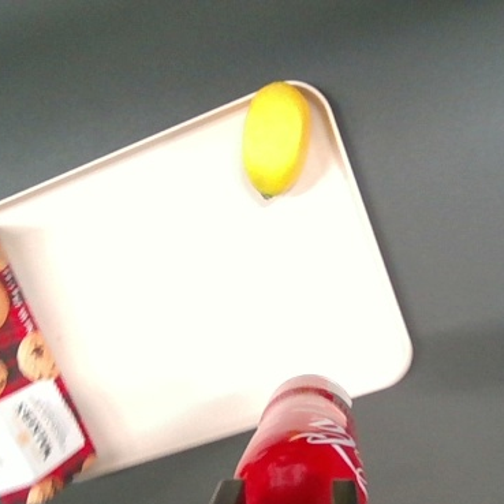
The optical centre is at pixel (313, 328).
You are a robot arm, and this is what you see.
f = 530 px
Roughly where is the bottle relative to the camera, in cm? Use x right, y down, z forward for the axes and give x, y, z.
-0.4, 4.1, 17.8
